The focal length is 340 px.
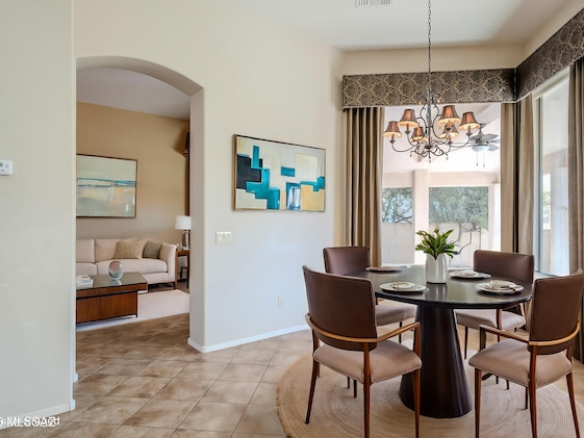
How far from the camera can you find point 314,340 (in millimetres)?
2218

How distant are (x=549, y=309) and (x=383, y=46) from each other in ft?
11.0

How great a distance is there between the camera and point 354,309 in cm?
173

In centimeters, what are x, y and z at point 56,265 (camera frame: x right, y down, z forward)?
(-145, 29, 215)

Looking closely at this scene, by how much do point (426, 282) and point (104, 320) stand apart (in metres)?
3.61

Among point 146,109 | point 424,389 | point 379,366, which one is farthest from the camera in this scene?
point 146,109

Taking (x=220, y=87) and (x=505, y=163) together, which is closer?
(x=220, y=87)

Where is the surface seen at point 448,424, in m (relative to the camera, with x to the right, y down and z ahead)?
(0.92, 1.22, 2.01)

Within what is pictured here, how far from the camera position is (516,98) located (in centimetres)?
382

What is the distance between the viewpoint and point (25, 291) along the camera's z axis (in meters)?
2.05

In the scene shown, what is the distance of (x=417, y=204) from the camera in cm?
739

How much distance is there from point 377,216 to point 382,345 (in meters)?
2.28

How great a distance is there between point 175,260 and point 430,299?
4.99 metres

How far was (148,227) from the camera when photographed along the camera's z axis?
674 cm

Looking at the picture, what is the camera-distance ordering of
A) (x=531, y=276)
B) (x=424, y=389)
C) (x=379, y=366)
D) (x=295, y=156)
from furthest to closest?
(x=295, y=156) → (x=531, y=276) → (x=424, y=389) → (x=379, y=366)

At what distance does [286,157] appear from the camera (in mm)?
3605

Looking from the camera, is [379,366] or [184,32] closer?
[379,366]

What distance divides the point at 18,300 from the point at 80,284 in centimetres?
207

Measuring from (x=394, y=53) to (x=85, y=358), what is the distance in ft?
14.7

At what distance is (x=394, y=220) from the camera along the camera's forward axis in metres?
7.09

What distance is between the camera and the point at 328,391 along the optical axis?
7.90 ft

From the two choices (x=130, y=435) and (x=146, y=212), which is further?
(x=146, y=212)

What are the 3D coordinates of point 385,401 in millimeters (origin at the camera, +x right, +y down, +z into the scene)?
(625, 1214, 2279)
